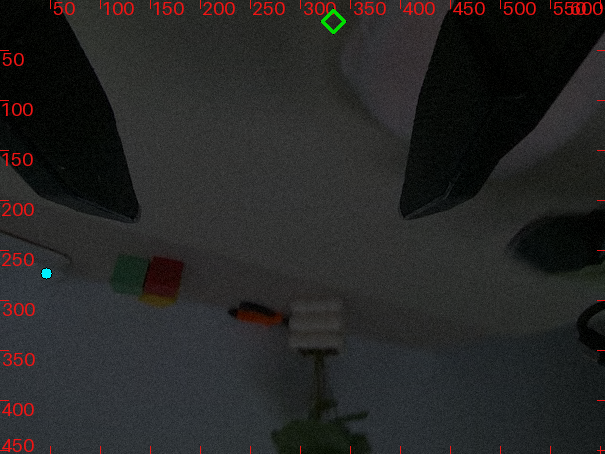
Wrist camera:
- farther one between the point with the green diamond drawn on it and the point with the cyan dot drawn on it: The point with the cyan dot drawn on it.
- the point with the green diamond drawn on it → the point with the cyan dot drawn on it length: 472 millimetres.
